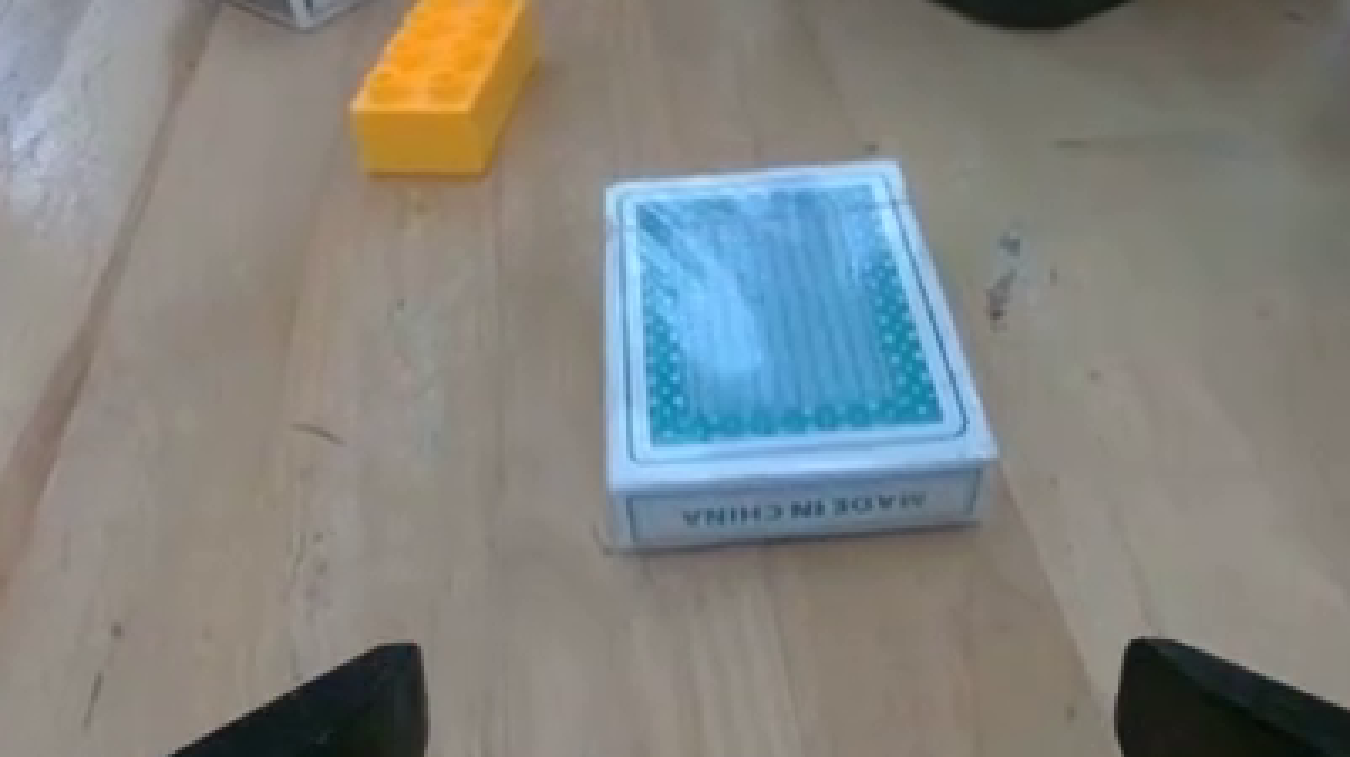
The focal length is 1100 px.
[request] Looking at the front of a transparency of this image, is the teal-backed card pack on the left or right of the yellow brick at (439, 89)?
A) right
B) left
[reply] A) right
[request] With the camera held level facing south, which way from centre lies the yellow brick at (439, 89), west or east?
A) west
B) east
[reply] B) east
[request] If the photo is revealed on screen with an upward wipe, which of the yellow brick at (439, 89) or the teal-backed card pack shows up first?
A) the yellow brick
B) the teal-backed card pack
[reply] B) the teal-backed card pack
